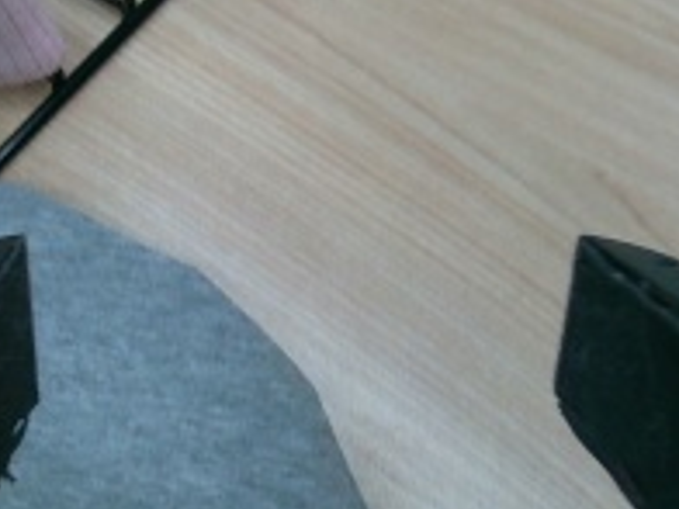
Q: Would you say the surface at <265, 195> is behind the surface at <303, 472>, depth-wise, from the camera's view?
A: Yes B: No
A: A: Yes
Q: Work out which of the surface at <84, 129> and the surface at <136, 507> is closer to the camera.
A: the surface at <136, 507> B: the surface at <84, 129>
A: A: the surface at <136, 507>
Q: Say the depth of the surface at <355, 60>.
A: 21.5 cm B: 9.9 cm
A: A: 21.5 cm
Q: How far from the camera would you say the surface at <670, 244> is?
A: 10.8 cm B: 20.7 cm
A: B: 20.7 cm
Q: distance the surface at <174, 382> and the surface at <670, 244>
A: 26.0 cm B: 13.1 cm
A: B: 13.1 cm
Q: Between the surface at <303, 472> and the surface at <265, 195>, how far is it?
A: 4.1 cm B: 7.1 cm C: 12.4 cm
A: B: 7.1 cm
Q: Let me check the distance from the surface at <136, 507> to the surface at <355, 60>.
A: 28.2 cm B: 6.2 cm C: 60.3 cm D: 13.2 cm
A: D: 13.2 cm
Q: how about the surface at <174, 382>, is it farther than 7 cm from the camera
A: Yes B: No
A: A: Yes
